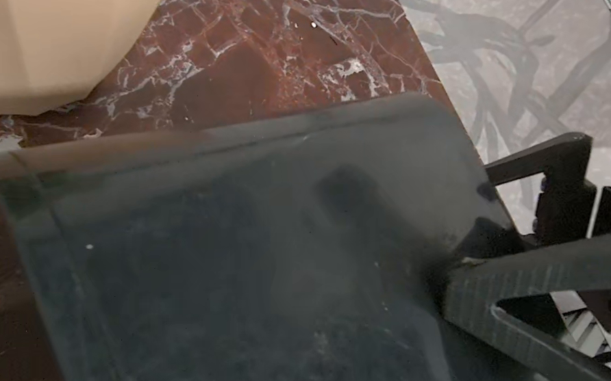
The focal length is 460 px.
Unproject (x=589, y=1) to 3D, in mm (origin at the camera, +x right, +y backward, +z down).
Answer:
(346, -614, -216)

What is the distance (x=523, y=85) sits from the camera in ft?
2.221

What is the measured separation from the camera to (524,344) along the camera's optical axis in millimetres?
145

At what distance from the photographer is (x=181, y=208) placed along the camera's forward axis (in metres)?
0.110

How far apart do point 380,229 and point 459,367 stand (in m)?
0.048

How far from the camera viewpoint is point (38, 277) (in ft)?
0.270

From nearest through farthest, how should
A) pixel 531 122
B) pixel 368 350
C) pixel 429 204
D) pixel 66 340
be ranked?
pixel 66 340 < pixel 368 350 < pixel 429 204 < pixel 531 122

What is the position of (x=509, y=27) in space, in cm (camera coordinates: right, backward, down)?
(27.8, -67.6, -20.8)

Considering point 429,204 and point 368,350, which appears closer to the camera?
point 368,350

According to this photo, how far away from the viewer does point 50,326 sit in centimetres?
8.0

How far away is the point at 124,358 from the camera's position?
0.281 feet

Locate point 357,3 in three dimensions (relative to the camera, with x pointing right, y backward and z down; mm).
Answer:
(62, -606, -220)

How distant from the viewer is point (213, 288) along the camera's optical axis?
0.347 ft

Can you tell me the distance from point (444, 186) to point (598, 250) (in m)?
0.063

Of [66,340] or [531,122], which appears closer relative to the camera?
[66,340]

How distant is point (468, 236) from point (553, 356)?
0.171 feet

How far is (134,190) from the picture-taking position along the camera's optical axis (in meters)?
0.105

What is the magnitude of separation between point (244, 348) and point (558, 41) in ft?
2.199

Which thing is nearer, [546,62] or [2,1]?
[2,1]

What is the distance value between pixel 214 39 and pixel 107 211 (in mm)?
345

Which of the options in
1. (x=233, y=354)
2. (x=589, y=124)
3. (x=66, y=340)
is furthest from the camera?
(x=589, y=124)

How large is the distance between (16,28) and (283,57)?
0.299 m

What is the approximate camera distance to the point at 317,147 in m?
0.153
